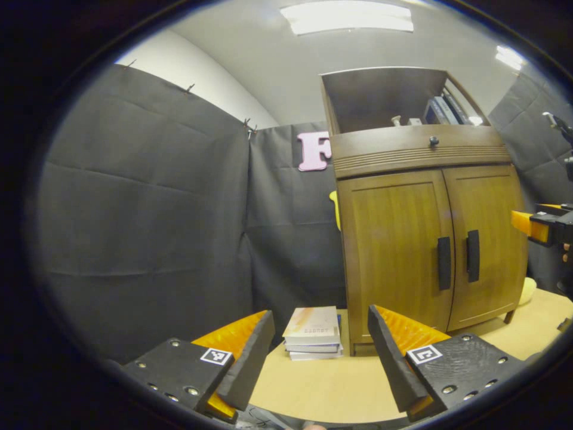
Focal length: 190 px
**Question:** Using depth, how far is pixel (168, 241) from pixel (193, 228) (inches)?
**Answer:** 5.7

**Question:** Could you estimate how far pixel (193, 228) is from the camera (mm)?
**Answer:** 804

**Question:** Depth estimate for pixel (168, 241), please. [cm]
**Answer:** 69.1

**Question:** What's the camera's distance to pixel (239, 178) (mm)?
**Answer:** 1142

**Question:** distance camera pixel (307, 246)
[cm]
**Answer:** 101.7

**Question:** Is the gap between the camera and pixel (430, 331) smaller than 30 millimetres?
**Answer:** nope

